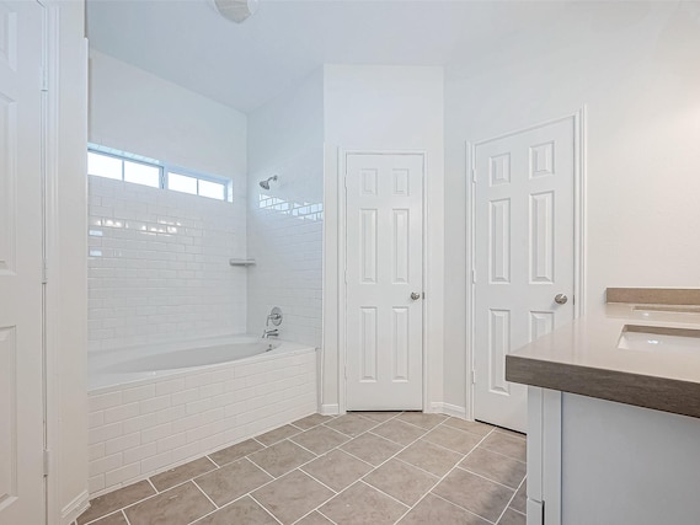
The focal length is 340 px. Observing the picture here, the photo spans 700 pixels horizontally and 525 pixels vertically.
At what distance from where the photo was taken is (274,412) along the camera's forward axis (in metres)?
2.28

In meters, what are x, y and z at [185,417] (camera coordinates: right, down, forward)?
(-0.93, 0.87, 1.83)

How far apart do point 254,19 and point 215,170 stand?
142 cm

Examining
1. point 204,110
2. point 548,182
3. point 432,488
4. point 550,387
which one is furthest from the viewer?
point 204,110

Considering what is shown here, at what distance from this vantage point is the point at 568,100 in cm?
210

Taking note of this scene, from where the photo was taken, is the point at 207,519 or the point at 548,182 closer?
the point at 207,519

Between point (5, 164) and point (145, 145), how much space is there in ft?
6.09

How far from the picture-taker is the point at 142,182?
276 centimetres

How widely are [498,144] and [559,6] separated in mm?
811

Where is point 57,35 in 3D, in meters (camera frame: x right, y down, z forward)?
(-1.16, -0.90, 1.27)

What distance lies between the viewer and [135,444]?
5.38ft

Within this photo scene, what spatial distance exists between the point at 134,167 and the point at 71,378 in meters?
2.00

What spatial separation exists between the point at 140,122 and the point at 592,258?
3389 millimetres

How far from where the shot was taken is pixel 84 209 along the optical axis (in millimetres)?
1417

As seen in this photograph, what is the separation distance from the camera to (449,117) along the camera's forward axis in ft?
8.51

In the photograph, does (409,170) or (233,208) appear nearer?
(409,170)

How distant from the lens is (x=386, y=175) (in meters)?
2.62

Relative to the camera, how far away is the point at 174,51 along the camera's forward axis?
2.45m

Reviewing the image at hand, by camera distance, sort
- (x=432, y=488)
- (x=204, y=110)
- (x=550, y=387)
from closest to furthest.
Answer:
(x=550, y=387)
(x=432, y=488)
(x=204, y=110)

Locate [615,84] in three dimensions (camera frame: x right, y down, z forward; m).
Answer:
(1.48, -1.00, 1.96)

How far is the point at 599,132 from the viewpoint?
200cm

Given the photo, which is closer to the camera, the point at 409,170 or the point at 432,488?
the point at 432,488

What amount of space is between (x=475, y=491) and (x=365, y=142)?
2.31 m
